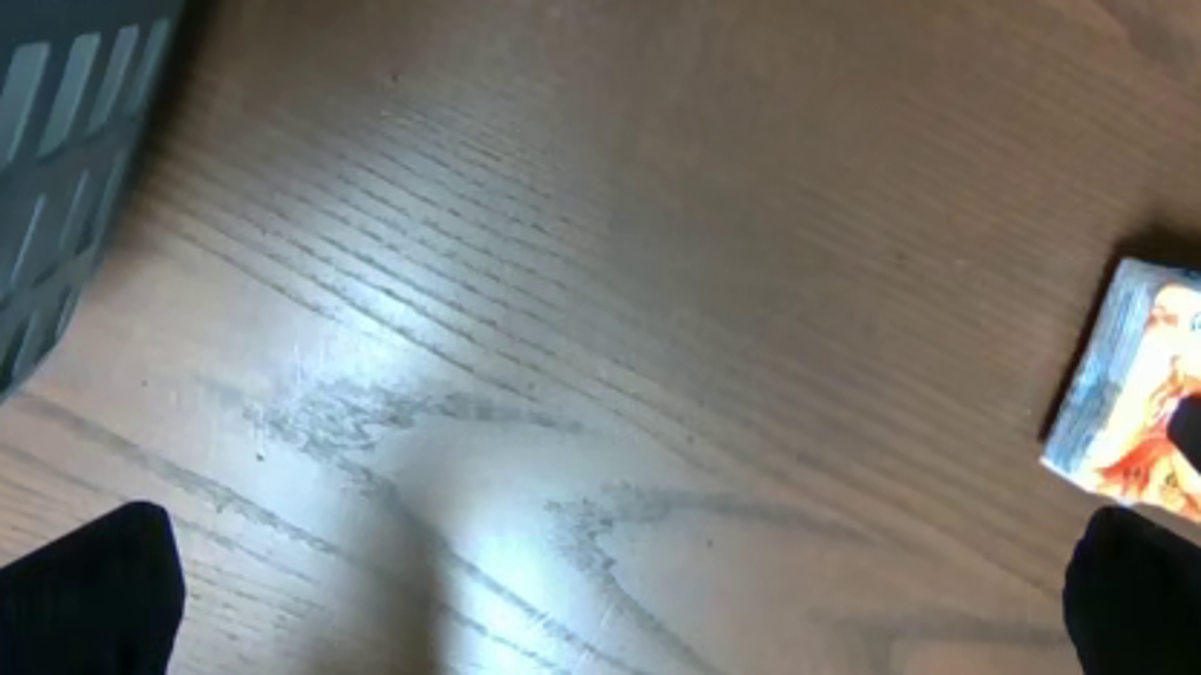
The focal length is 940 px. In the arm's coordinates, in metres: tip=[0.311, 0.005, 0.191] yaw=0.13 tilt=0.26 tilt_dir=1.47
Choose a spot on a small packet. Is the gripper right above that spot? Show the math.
Small packet: pixel (1193, 338)
Spot straight below the gripper: (575, 205)
Offset right in the image ≈ 0.186 m
Offset up in the image ≈ -0.034 m
Image right, in the arm's axes = (cos(yaw), sin(yaw)) = (cos(0.13), sin(0.13)) = (0.992, 0.130)
Image up, in the arm's axes = (-sin(yaw), cos(yaw)) = (-0.130, 0.992)
Move = offset right × image right + offset up × image up = 0.186 × (0.992, 0.130) + (-0.034) × (-0.130, 0.992) = (0.189, -0.010) m
New position = tip + move = (0.311, 0.005) + (0.189, -0.010) = (0.500, -0.005) m
Length of the move = √(0.189² + (-0.010)²) = 0.189 m
Lined up (within 0.02 m)? 0.189 ≥ 0.02, so no
